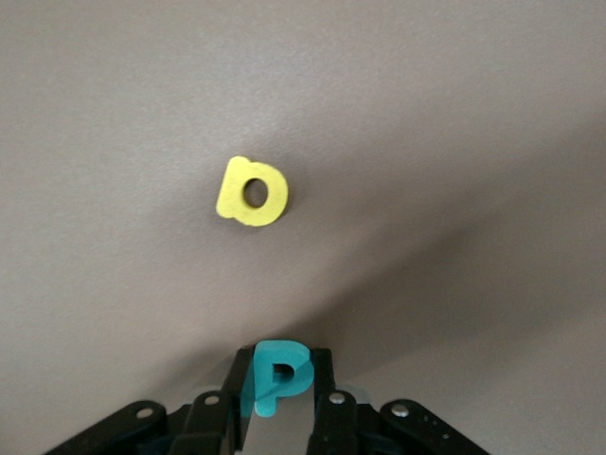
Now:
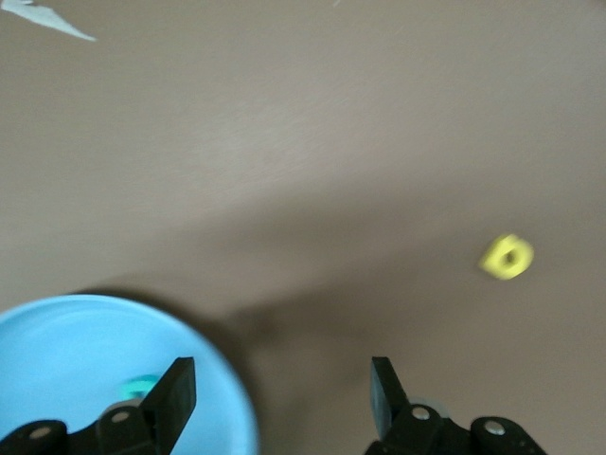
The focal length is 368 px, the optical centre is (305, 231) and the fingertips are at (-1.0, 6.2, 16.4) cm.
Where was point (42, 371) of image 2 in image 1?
out of view
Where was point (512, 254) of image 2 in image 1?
[264, 186]
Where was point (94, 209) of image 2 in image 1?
out of view
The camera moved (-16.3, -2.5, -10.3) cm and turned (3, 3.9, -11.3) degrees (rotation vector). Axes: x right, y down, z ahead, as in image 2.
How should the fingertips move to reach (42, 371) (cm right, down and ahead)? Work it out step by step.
Same point in image 1: out of view, so can't triangulate
Depth by eye ≈ 23.7 cm
Right of the camera ≈ -17.2 cm
Down from the camera ≈ 9.1 cm
Offset = (right, down, depth) − fingertips = (-17.2, 9.1, 23.7) − (-1.0, 6.2, 16.4) = (-16.2, 2.9, 7.3) cm
Between the fingers? no
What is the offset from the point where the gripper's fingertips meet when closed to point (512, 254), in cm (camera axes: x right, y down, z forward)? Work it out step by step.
Same point in image 1: (264, 186)
Lens distortion: small
With the camera's turn undone = (264, 186) rotated by (-3, -3.9, 11.3) degrees = (247, 195)
Parallax in x = 247 − 512 = -265 px
Pixels from centre = 247 − 305 = -58 px
Depth = (focal length × move right − pixels from centre × move ahead) ÷ parallax = (368 × (-16.3) − (-58) × (-10.3)) ÷ (-265) = (-5998.4 − 597.4) ÷ (-265) = -6595.8 ÷ (-265) = 24.9 cm
Right of the camera = (x − centre x) × depth ÷ focal length = (512 − 305) × 24.9 ÷ 368 = 14.0 cm
Down from the camera = (y − centre y) × depth ÷ focal length = (254 − 231) × 24.9 ÷ 368 = 1.6 cm
Offset = (right, down, depth) − fingertips = (14.0, 1.6, 24.9) − (-1.0, 6.2, 16.4) = (15.0, -4.6, 8.5) cm
Between the fingers? no
